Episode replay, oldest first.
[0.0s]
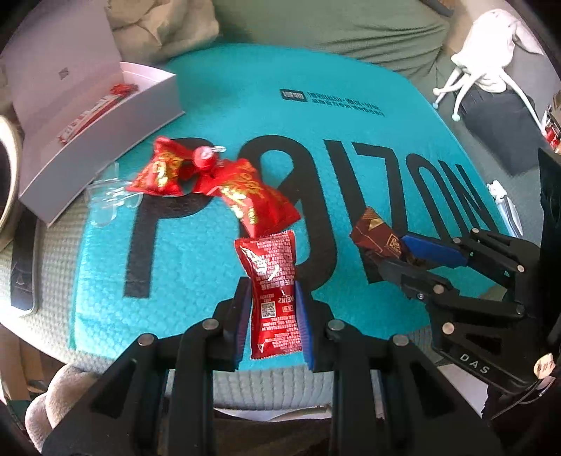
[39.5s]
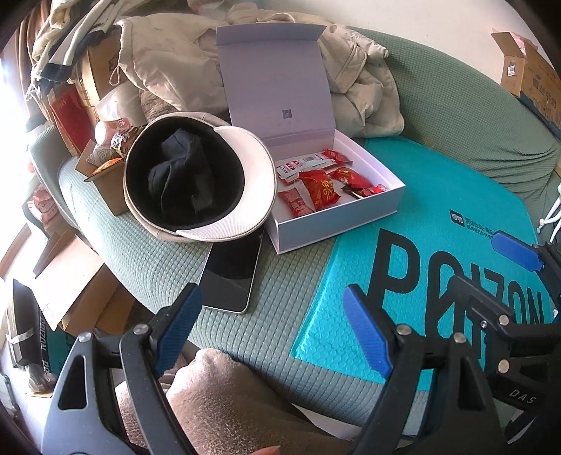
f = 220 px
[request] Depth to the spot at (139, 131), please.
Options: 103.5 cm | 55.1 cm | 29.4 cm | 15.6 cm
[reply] 29.4 cm
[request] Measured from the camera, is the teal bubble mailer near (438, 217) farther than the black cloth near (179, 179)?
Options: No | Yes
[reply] Yes
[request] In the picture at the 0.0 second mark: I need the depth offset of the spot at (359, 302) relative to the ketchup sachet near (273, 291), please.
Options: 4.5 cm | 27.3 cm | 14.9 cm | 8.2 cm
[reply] 4.5 cm
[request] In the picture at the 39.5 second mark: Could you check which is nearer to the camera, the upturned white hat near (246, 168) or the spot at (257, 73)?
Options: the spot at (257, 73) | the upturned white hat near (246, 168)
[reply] the upturned white hat near (246, 168)
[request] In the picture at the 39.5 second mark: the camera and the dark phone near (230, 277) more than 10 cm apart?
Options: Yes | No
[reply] Yes
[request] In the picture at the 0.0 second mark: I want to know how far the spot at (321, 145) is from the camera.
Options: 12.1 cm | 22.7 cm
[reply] 22.7 cm
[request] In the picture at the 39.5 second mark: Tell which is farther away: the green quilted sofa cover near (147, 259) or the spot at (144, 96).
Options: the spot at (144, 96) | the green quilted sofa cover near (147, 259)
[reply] the spot at (144, 96)
